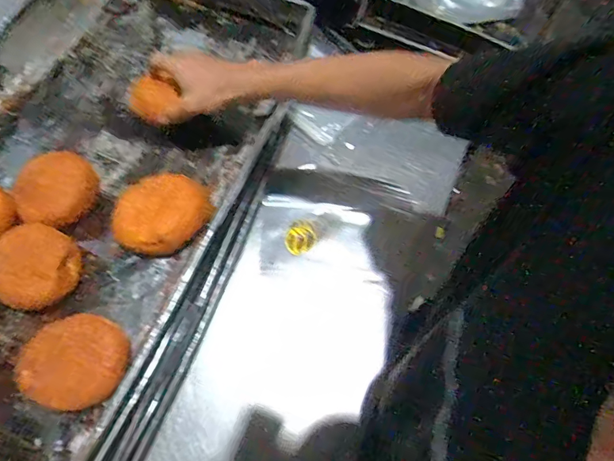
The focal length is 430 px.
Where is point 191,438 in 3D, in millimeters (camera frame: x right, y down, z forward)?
(-155, 280, 583)

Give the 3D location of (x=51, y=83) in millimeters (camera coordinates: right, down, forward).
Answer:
(-354, -204, 601)

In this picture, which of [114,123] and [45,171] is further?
[114,123]

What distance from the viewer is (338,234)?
68.7cm

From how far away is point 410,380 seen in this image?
56.7 cm

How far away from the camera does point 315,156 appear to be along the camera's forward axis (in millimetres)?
734

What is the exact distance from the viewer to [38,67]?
0.60m

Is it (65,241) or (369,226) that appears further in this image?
(369,226)

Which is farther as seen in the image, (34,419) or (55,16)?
(55,16)

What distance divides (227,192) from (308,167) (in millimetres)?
213

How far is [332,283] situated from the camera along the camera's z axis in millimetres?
683

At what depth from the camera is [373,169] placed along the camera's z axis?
2.411ft

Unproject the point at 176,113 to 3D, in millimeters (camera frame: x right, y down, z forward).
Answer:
(-150, -134, 499)

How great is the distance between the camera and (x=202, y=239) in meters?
0.52

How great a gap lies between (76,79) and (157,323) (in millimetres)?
368

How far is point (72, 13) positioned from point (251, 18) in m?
0.26

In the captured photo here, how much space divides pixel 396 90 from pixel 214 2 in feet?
1.10

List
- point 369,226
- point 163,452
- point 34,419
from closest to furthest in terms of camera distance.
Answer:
point 34,419 → point 163,452 → point 369,226

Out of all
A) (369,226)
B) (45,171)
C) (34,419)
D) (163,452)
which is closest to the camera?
(34,419)

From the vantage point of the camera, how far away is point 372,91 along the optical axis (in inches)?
18.25

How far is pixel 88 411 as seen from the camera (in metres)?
0.45

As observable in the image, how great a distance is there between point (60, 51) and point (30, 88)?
69 millimetres

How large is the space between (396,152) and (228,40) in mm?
320
